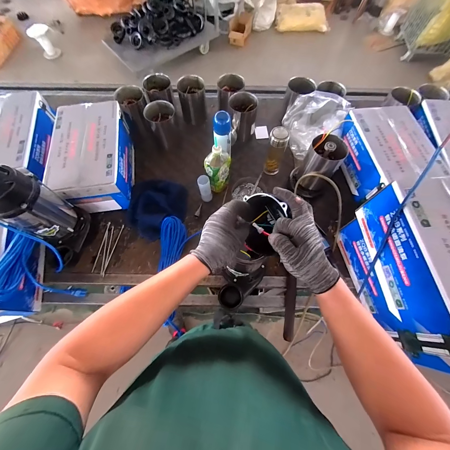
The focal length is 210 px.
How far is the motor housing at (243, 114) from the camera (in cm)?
96.2
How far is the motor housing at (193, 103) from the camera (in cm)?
100.7
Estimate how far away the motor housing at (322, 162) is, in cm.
80.2
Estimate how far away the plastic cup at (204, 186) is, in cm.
82.5
